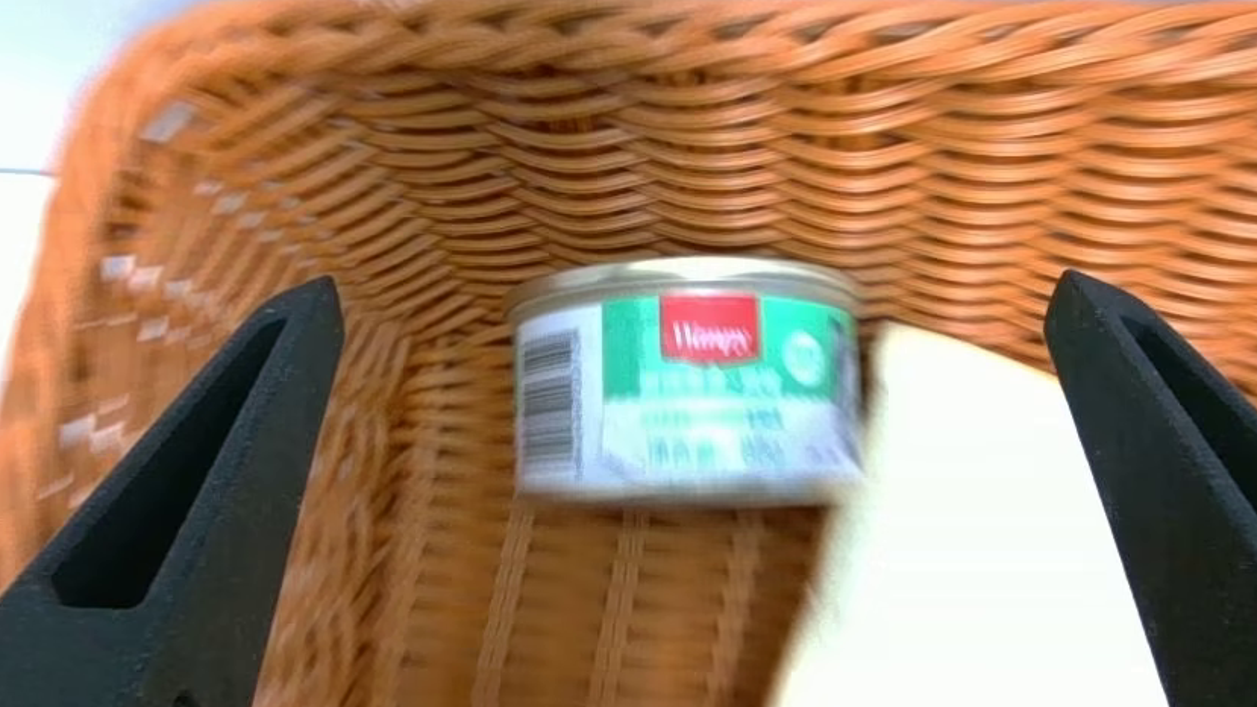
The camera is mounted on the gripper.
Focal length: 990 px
Would you mind estimating how wide the gold-lidded green food can is? A rough figure will do.
=> 5 centimeters
What's the depth of the gold-lidded green food can in this frame? A rough figure will do.
=> 19 centimeters
Sanity check: how long is the gold-lidded green food can really? A rough figure will do.
=> 7 centimeters
